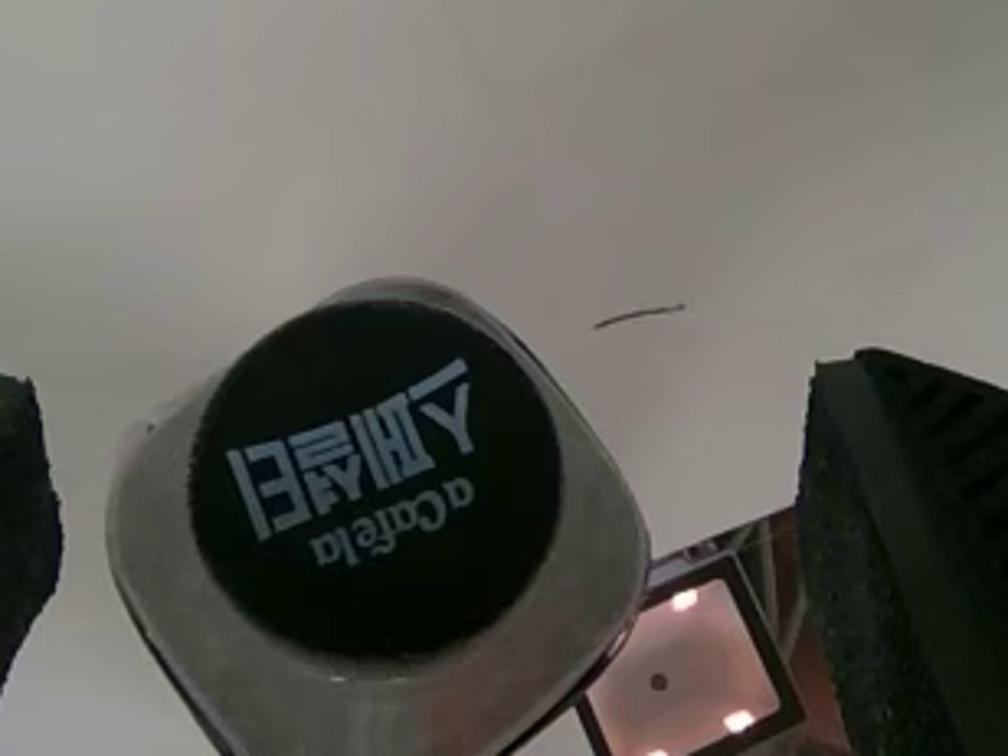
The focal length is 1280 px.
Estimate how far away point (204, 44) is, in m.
0.326
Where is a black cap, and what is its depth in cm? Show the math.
Position in the image: (371, 476)
Endpoints: (191, 481), (561, 481)
Apparent size = 561 - 191 = 370 px
Real size ≈ 3.8 cm
Distance = focal length * real size / apparent size = 1280 * 3.8 / 370 = 13.1 cm
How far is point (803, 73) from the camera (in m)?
0.340
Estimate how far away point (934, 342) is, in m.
0.320
